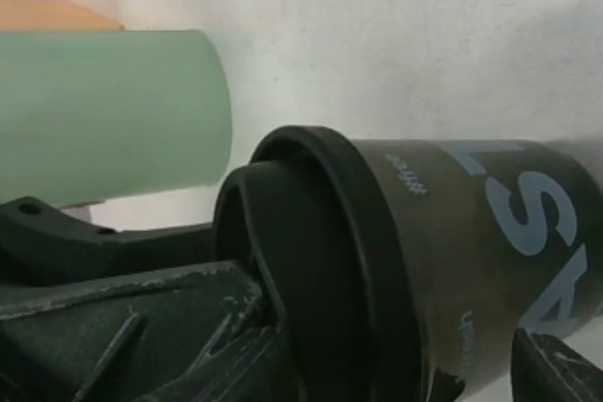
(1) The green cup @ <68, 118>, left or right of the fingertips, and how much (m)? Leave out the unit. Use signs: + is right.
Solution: -0.180
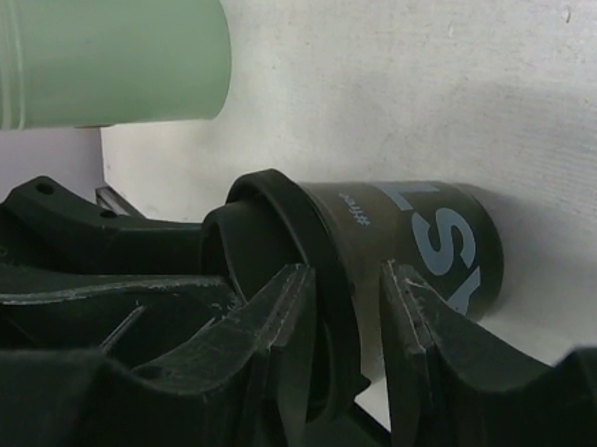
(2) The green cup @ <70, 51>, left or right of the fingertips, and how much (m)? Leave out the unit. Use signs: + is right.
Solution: -0.175
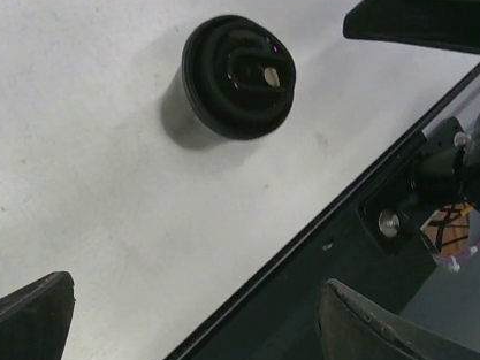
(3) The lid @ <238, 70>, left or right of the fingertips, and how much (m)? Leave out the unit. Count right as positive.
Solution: 0.022
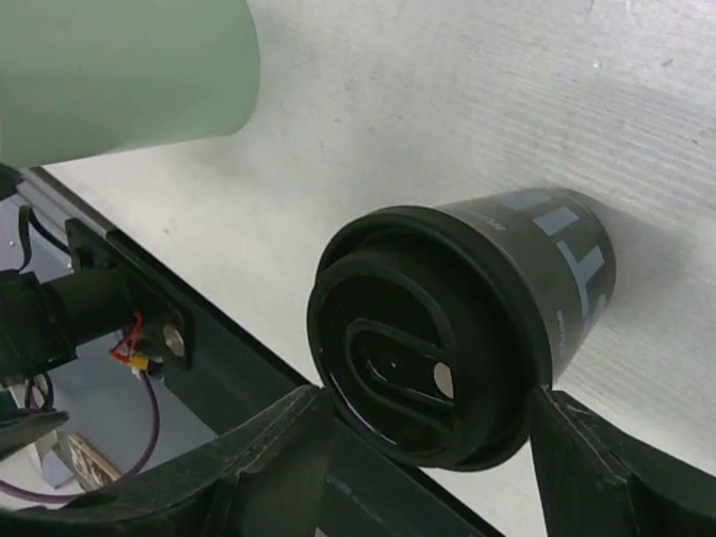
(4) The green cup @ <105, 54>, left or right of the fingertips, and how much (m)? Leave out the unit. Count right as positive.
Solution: -0.148
